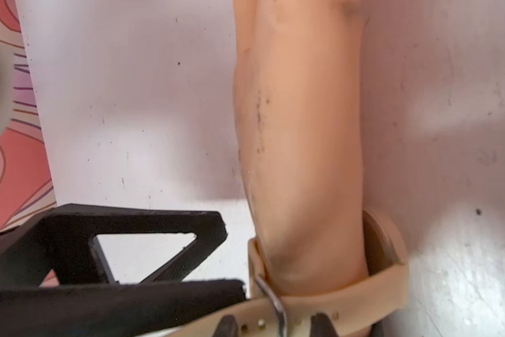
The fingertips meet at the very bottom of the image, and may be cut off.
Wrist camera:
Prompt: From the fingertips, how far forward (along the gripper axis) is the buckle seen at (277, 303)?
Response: 11 millimeters.

